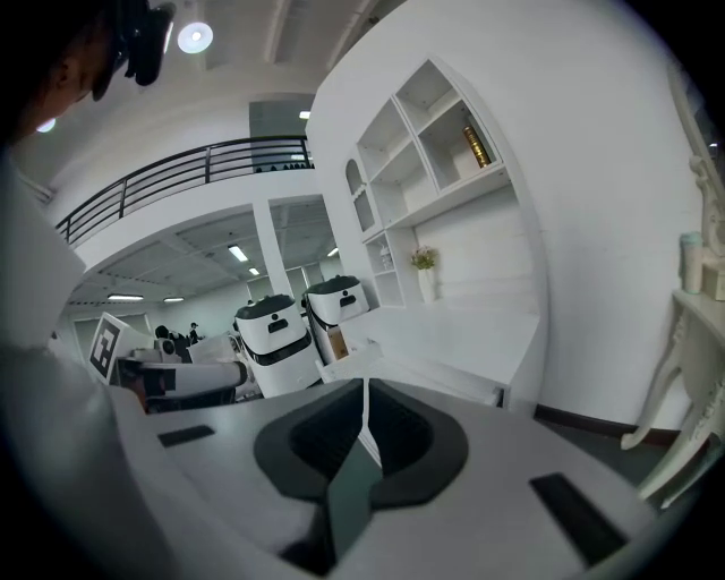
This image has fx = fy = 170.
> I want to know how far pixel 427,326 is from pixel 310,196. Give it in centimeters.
~243 centimeters
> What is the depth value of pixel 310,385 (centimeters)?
~139 centimeters
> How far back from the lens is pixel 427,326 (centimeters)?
~68 centimeters
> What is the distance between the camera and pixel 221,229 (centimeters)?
~237 centimeters
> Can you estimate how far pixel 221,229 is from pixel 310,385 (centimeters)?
~301 centimeters
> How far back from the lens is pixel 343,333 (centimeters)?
~111 centimeters
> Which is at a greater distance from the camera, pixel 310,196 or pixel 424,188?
Pixel 310,196
